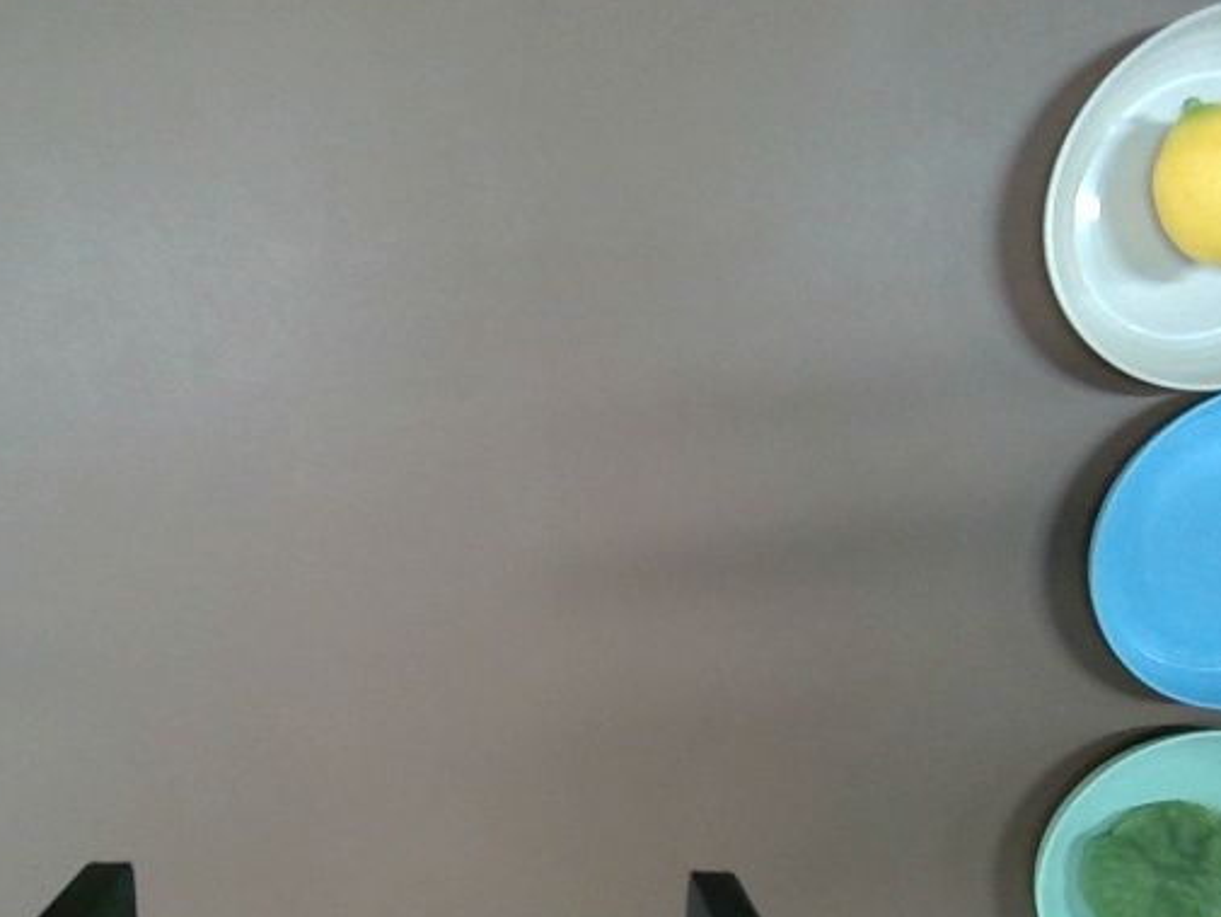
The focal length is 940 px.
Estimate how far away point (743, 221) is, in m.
0.524
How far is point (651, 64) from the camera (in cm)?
50.6
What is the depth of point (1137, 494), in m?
0.544
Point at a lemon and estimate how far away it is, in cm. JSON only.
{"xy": [1202, 185], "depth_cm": 47.1}
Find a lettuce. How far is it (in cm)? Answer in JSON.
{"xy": [1161, 874], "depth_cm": 60.1}
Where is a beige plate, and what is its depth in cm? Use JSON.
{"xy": [1113, 243], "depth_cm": 51.8}
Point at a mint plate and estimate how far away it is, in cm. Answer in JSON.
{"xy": [1069, 908], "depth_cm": 60.8}
